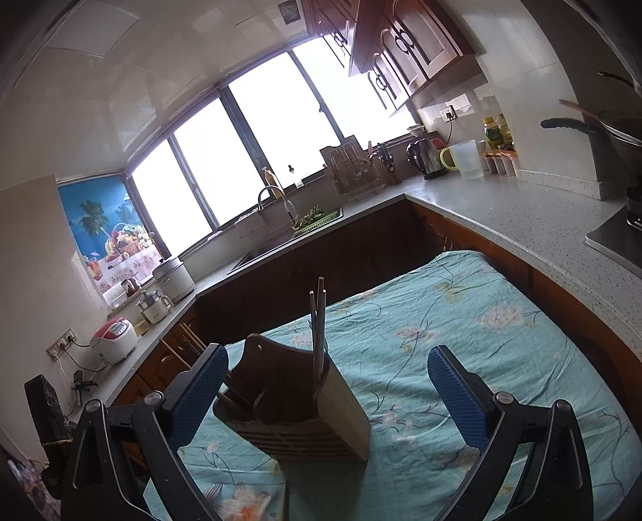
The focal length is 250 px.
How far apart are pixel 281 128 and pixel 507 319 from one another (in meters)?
1.952

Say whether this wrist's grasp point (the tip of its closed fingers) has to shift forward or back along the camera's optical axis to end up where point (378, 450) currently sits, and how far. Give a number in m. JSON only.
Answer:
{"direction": "forward", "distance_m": 0.110}

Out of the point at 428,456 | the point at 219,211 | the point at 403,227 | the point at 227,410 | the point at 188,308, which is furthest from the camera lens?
the point at 219,211

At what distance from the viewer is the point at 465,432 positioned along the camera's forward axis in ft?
0.216

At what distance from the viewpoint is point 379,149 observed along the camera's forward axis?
139.9 centimetres

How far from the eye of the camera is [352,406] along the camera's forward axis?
24.8 cm

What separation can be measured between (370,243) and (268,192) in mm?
956

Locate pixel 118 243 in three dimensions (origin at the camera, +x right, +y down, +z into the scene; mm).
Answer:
(-1789, -276, 1560)

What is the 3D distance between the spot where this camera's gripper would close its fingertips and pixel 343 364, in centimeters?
30.7

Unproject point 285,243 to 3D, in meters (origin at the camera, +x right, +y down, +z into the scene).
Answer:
(-0.224, -0.180, 1.375)

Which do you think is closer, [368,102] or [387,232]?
[387,232]

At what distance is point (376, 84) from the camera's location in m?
1.297

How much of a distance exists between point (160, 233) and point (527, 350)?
2.696m

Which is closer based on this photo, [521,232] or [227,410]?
[227,410]

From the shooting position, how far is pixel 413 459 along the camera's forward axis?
0.207 metres

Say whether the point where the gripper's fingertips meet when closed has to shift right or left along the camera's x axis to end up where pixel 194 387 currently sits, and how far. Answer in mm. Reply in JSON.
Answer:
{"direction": "left", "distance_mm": 50}

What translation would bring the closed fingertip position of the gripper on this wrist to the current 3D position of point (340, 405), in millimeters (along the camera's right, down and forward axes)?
(13, 94, 94)

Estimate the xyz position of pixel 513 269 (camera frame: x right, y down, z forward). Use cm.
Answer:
(39.9, -1.3, 41.6)

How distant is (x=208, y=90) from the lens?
148.3cm

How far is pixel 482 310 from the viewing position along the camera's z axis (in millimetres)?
348

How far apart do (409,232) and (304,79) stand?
148.0 centimetres

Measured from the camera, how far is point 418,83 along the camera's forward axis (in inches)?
31.18

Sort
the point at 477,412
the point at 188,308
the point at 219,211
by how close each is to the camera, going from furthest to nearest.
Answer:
1. the point at 219,211
2. the point at 188,308
3. the point at 477,412

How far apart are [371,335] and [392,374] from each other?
11.2cm

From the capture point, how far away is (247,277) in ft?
4.536

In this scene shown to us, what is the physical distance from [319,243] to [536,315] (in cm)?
109.7

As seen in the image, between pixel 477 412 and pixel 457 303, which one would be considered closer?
pixel 477 412
